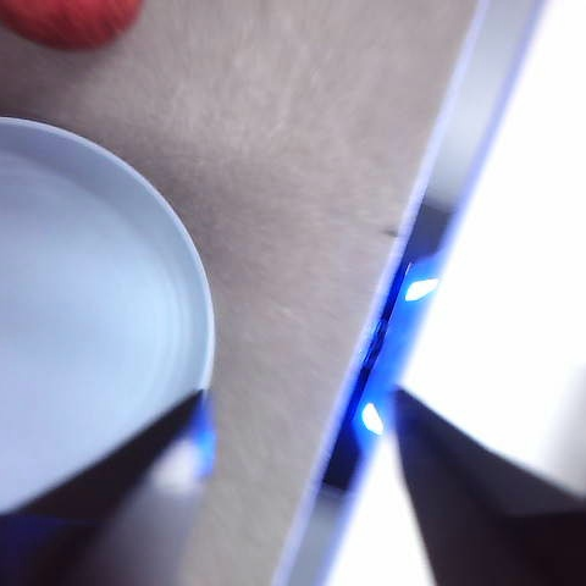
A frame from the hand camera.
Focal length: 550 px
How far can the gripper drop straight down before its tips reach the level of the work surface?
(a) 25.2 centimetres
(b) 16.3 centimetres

(b) 16.3 centimetres

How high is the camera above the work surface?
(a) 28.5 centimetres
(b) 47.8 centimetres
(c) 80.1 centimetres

(a) 28.5 centimetres

